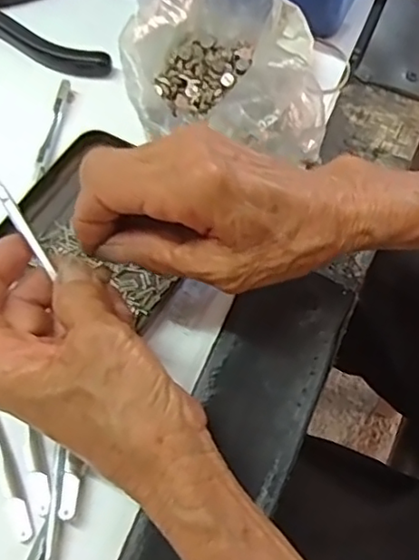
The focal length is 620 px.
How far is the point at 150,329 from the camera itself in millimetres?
321

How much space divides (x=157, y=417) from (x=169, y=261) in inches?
2.72

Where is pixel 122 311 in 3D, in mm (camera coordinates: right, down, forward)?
(-36, 14, 269)

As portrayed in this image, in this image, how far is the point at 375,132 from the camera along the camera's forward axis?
0.37 m

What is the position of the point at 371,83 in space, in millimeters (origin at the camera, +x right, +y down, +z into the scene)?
(101, -122, 384)

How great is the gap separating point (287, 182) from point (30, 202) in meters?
0.16

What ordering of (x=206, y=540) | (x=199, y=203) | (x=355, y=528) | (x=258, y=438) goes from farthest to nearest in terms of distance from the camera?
1. (x=355, y=528)
2. (x=258, y=438)
3. (x=199, y=203)
4. (x=206, y=540)

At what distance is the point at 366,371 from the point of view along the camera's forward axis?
0.40m

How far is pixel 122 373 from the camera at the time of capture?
0.731 ft

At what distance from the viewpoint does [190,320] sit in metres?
0.31

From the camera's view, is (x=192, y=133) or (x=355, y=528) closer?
(x=192, y=133)

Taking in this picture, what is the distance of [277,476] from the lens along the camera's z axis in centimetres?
26.9

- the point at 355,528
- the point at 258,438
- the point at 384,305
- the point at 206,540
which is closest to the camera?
the point at 206,540

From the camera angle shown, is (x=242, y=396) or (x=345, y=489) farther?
(x=345, y=489)

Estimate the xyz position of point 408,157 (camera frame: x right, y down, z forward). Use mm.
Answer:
(119, -73, 363)

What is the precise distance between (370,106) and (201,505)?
0.878ft

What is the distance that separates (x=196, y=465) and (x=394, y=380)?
215 millimetres

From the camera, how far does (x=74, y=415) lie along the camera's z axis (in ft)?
0.73

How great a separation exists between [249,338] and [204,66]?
0.17 m

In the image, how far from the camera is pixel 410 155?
363 mm

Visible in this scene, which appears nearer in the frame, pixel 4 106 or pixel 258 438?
pixel 258 438

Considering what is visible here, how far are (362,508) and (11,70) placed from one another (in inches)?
13.47

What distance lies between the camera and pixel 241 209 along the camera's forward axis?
24.3 cm
